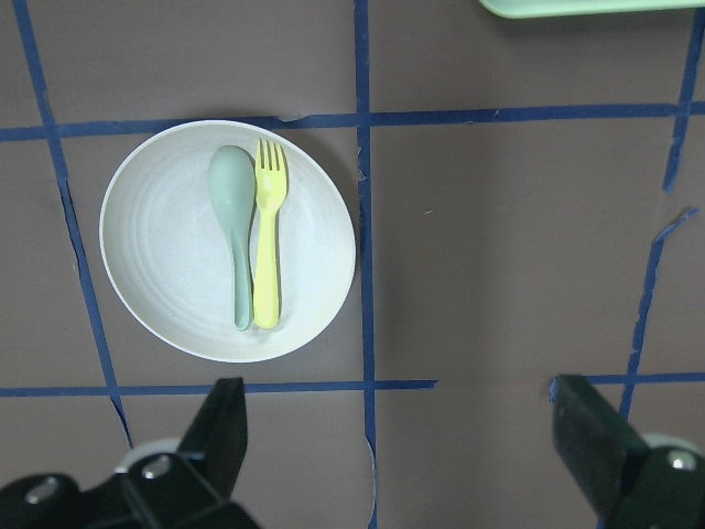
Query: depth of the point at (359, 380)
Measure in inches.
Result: 18.6
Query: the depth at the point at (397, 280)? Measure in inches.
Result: 17.1
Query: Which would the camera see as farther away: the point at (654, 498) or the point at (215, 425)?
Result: point at (215, 425)
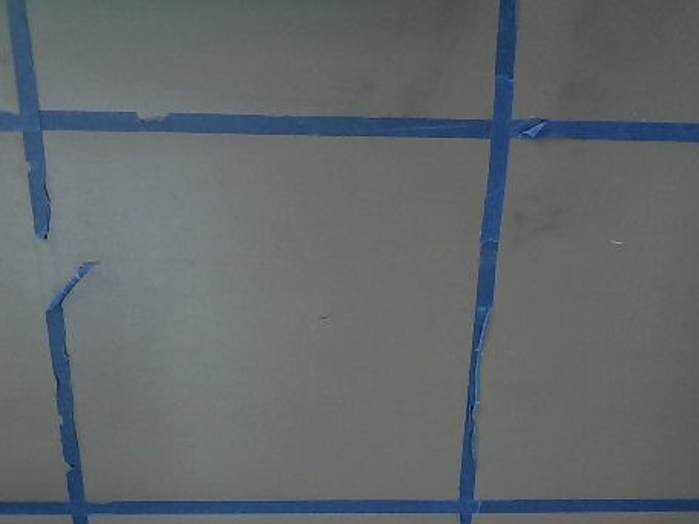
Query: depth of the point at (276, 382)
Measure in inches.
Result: 16.5
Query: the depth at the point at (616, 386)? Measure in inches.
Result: 16.7
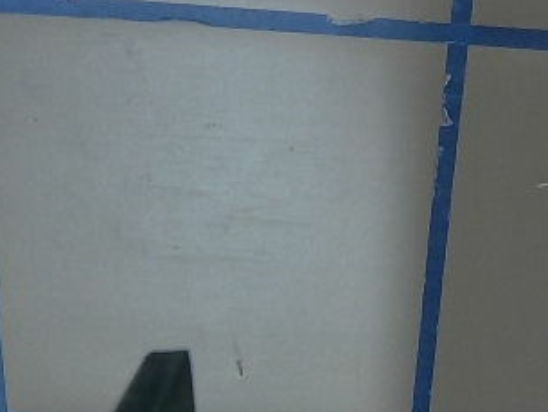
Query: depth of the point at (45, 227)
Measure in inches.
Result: 18.0
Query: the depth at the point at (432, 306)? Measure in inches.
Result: 17.4
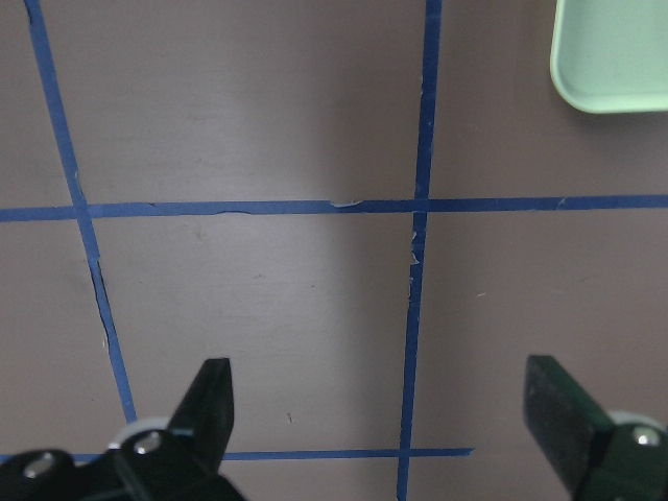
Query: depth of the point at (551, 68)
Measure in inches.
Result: 11.7
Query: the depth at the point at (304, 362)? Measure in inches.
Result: 15.6
